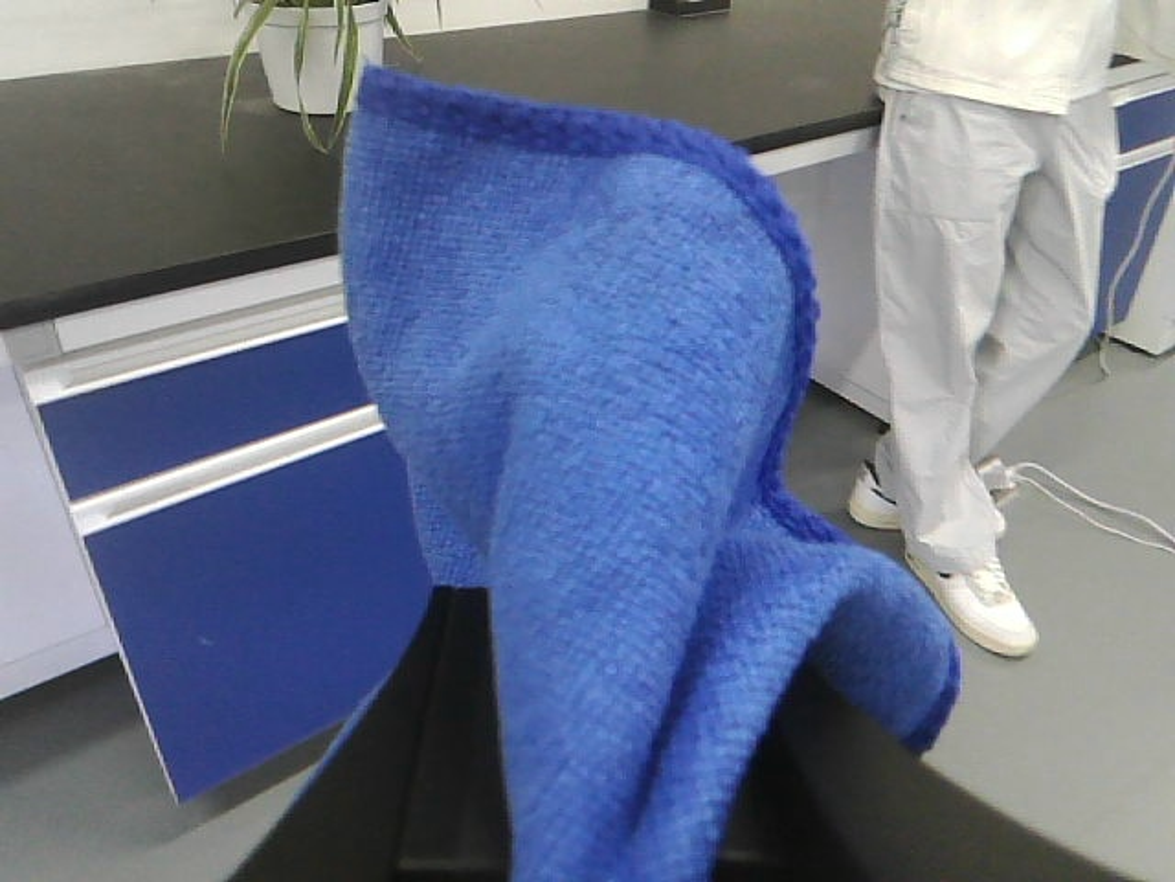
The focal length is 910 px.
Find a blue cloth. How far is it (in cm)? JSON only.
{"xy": [581, 304], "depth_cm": 9.7}
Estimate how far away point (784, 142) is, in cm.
117.2
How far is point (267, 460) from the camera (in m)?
0.96
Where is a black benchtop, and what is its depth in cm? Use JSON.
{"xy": [123, 203], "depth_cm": 90.2}
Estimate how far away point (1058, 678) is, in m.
1.42
